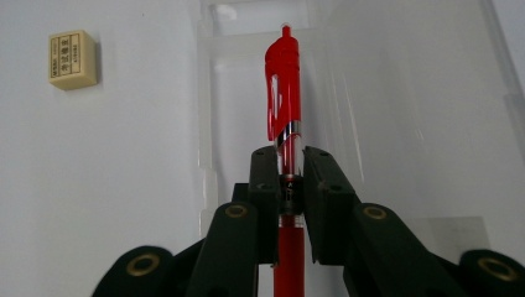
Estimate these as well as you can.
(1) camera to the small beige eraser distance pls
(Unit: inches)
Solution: 6.4 in
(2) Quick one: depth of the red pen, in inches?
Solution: 3.9 in
